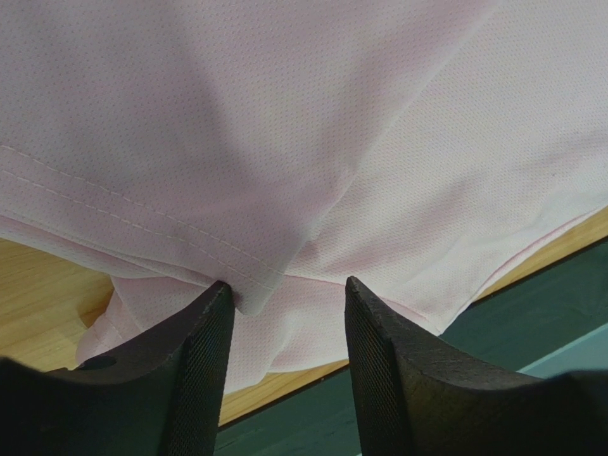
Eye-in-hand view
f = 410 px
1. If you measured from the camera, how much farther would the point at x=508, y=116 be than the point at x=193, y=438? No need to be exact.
9 centimetres.
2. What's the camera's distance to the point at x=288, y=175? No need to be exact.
14 centimetres.
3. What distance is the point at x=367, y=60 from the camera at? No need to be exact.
13 centimetres.
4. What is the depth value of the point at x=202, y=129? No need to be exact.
12 centimetres.
